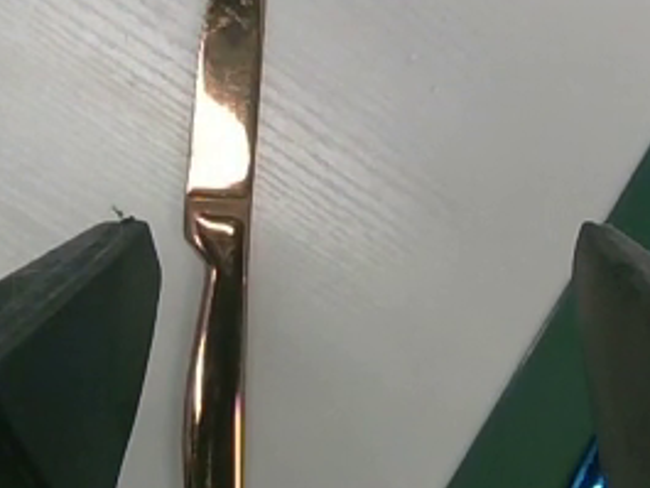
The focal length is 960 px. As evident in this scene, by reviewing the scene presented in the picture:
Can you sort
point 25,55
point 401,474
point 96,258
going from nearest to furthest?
point 96,258 < point 25,55 < point 401,474

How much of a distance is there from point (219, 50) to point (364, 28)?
0.149 ft

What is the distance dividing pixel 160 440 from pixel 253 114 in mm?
98

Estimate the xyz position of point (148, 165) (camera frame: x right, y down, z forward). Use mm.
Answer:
(-51, -23, 285)

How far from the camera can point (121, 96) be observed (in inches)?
11.14

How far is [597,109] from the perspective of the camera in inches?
12.13

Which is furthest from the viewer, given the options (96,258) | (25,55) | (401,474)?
(401,474)

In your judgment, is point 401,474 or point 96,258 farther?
point 401,474

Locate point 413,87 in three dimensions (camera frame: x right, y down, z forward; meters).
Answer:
(0.028, -0.049, 0.298)

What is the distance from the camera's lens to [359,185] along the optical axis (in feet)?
0.97

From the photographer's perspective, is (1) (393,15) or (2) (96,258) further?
(1) (393,15)

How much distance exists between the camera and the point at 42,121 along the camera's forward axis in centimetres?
27.9

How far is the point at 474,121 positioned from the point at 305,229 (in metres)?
0.06

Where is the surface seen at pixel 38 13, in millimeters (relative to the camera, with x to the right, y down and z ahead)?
(-83, -67, 278)

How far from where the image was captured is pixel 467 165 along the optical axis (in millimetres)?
301

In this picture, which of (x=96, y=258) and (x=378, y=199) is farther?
(x=378, y=199)

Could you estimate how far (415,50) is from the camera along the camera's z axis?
297 millimetres

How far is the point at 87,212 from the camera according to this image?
282 millimetres

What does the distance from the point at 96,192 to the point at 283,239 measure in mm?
56

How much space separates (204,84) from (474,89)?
0.278 ft

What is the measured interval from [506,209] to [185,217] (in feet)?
0.33

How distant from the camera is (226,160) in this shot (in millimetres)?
287

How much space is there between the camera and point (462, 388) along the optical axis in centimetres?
30.3
